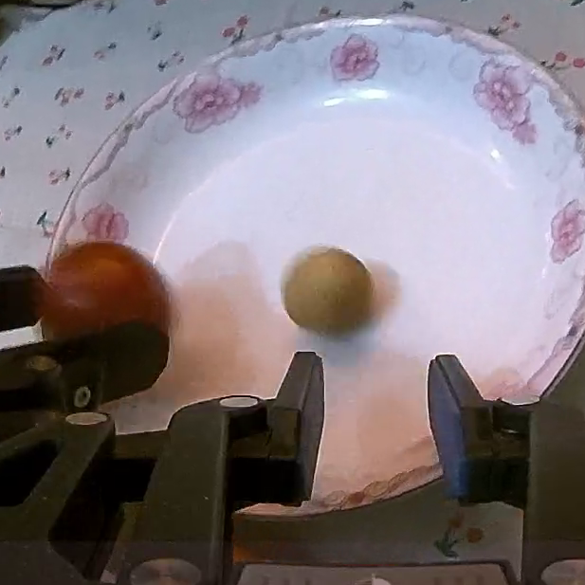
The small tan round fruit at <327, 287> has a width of 1 inch.
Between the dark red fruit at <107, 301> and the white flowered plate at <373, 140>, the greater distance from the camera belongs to the white flowered plate.
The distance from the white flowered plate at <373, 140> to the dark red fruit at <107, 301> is 5 inches.
